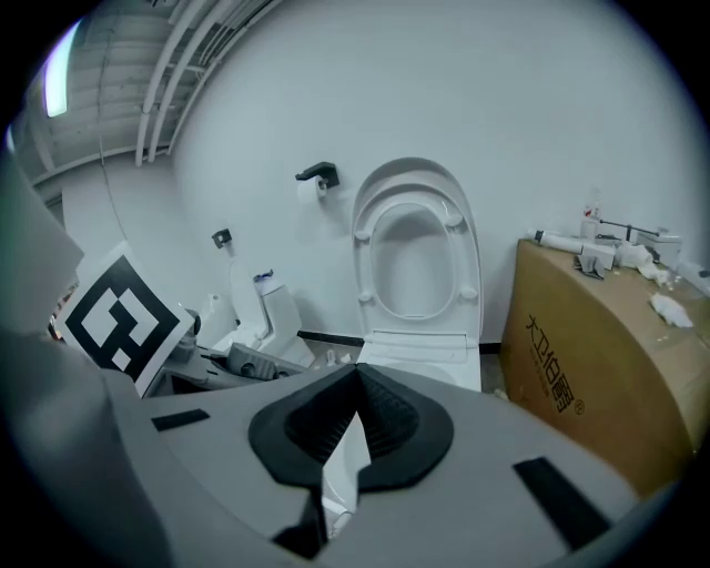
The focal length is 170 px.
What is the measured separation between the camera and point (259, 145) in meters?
0.777

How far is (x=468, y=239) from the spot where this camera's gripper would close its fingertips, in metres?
0.421

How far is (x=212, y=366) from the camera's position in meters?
0.095

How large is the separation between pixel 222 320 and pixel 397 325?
1.748 meters

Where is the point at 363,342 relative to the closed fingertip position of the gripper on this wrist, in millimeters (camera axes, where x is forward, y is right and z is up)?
(1029, 51, -369)

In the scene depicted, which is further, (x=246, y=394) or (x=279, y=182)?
(x=279, y=182)

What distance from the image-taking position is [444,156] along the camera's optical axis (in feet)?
1.678

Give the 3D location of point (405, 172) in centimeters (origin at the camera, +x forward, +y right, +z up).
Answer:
(43.5, 14.4, 32.6)

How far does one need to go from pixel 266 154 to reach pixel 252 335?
107.1 centimetres

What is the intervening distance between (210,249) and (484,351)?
2630 mm

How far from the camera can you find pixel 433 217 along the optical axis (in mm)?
444

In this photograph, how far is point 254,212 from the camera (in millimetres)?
1019

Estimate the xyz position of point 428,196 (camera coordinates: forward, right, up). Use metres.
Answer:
(0.381, 0.183, 0.218)

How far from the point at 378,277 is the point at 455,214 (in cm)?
28.9

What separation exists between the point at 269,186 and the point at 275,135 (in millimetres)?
307

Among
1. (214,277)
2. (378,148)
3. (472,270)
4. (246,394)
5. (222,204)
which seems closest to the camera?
(246,394)

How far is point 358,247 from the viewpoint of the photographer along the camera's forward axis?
50.4cm

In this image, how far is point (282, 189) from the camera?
2.810 feet

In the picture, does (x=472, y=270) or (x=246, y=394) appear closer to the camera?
(x=246, y=394)

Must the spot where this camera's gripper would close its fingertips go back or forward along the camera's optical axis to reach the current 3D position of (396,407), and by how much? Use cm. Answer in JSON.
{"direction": "back", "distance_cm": 4.1}

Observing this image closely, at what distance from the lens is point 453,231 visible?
37.8 centimetres

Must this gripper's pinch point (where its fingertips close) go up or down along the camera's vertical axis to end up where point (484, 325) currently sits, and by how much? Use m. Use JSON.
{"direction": "down", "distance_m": 0.176}

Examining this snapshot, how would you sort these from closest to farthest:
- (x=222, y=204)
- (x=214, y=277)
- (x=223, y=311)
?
(x=222, y=204) < (x=223, y=311) < (x=214, y=277)

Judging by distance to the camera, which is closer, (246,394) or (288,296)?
(246,394)

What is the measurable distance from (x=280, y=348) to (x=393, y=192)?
3.206ft

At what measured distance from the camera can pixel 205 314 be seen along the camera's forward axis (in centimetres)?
133.7

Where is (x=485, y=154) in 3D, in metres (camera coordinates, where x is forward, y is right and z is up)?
(0.438, 0.476, 0.473)
